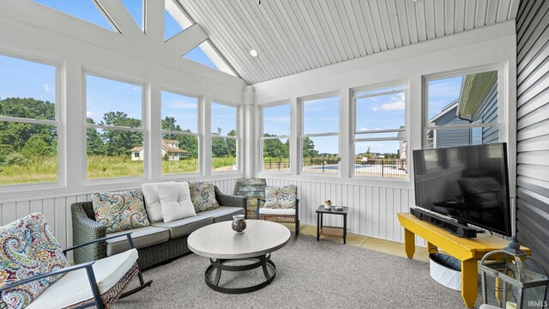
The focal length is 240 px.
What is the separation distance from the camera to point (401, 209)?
361cm

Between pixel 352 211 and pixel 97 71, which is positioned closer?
pixel 97 71

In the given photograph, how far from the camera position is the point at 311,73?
454cm

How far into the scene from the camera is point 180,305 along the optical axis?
6.90 feet

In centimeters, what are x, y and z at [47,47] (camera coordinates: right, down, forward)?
(-262, -124, 275)

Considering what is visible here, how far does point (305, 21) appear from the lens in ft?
12.0

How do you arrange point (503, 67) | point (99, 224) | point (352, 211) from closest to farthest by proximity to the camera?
point (99, 224) < point (503, 67) < point (352, 211)

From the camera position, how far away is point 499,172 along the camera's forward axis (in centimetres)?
207

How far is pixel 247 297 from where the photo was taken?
222 cm

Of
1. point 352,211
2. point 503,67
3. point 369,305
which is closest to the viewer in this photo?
point 369,305

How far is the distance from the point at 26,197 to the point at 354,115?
180 inches

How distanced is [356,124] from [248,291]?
3142 millimetres

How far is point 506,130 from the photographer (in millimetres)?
2949

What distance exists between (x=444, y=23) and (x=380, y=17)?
0.82m

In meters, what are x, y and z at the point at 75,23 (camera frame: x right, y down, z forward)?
(-2.46, -1.62, 2.95)

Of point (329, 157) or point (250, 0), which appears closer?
point (250, 0)

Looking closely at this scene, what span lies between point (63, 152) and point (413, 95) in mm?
4766

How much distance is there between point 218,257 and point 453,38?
3984 mm

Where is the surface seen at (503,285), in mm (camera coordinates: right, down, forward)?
(1416, 807, 1467)

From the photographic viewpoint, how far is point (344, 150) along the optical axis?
13.8 ft

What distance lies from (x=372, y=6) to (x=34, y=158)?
460 centimetres

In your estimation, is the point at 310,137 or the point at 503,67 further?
the point at 310,137

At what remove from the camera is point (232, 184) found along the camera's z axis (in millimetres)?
5090
